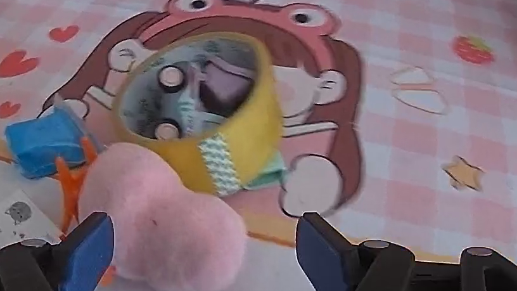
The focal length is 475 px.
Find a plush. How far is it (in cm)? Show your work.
Location: (168, 227)
Endpoints: (87, 180), (234, 281)
Size in the image = √((234 − 87)² + (281 − 180)²) = 178 px
True size ≈ 7.4 cm
Depth = focal length × true size / size in the image = 475 × 7.4 / 178 = 19.7 cm
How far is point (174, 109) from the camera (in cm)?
23.2
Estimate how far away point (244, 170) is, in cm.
22.8
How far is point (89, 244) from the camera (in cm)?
11.1
